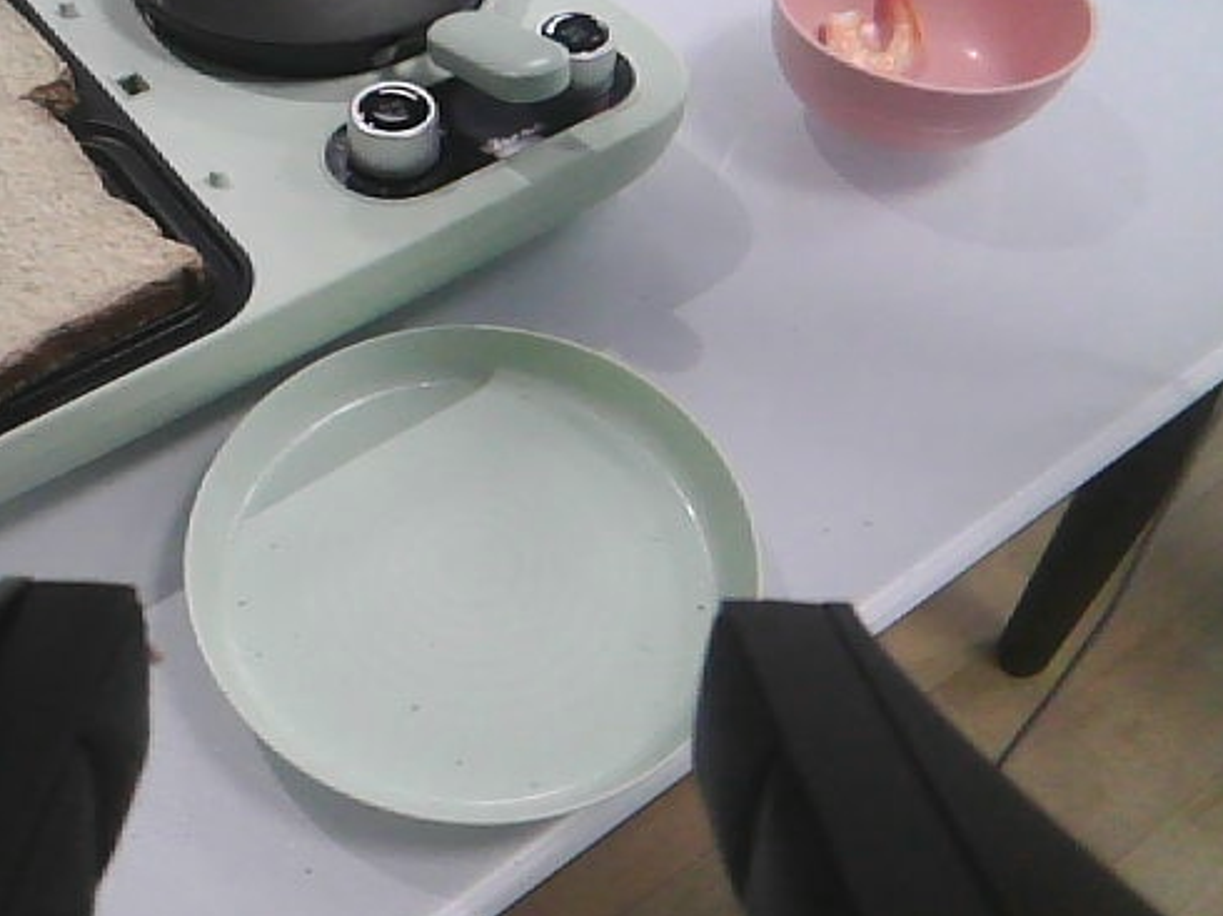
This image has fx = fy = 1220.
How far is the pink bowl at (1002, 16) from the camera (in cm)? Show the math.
Actual span: about 13.3 cm
Edges: (774, 29), (1094, 29)
Span in pixels = 1094 - 774 = 320 px
Depth = focal length * actual span / span in pixels = 1220 * 13.3 / 320 = 50.7 cm
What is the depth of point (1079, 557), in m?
1.072
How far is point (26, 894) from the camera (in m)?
0.078
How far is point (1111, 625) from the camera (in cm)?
129.3
